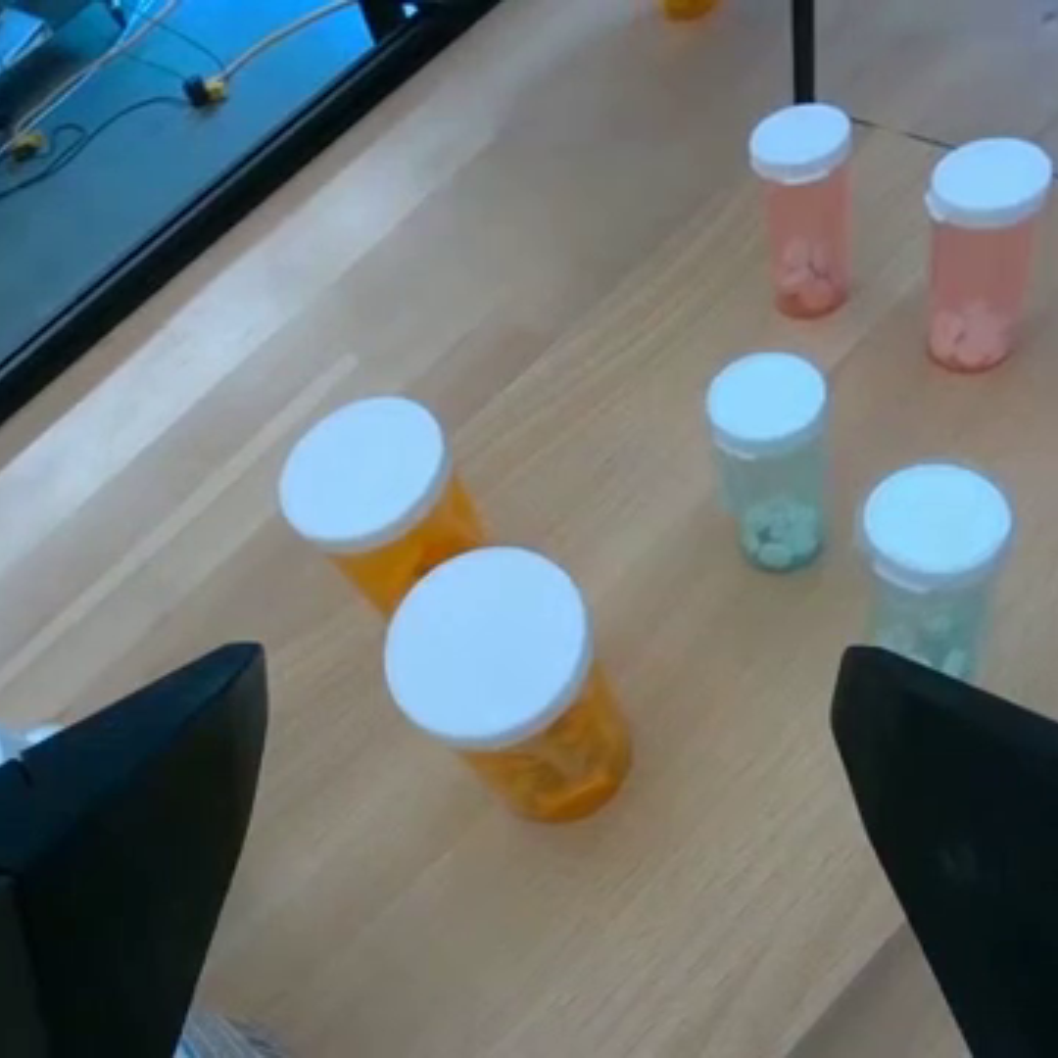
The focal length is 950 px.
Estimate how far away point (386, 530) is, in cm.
22.8
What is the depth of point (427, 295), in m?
0.446
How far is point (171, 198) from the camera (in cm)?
226.4
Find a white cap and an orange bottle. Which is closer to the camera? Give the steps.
White cap: at (489, 633), depth ≈ 19.9 cm
Orange bottle: at (371, 495), depth ≈ 23.3 cm
Compare the depths: 19.9 < 23.3
Closer to the camera: white cap
